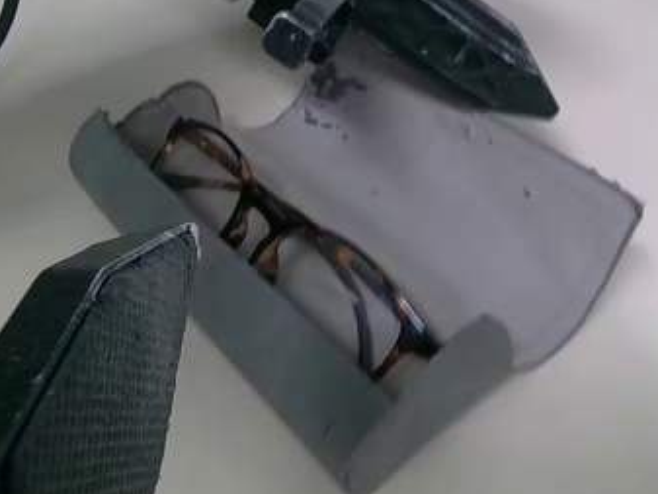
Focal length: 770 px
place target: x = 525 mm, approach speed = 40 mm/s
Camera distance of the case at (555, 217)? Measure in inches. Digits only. 9.8
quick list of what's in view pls A pair of brown tortoiseshell glasses, an open grey case, two dark gripper fingers, a white surface and a bit of black at the top left corner.
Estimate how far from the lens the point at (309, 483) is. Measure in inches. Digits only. 7.6
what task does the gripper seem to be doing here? It looks like the gripper is handling an item of eyewear and its open case, either packing it away or taking it out.
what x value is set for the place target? The place target x is 525 mm.
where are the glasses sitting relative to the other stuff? The tortoiseshell glasses are lying inside the open grey case, which is on a white surface.
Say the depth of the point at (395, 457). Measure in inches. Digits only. 7.5
